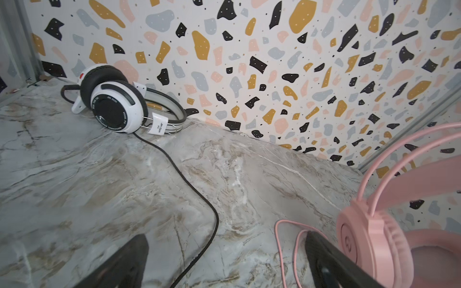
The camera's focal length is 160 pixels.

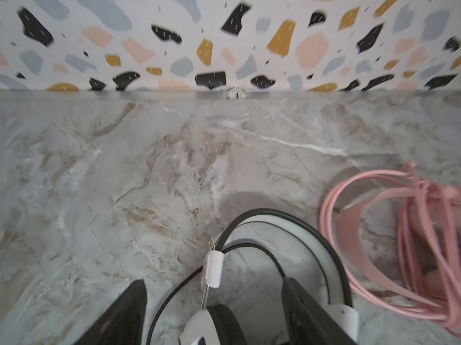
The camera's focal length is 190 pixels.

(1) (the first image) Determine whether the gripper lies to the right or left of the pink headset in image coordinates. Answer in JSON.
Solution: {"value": "left"}
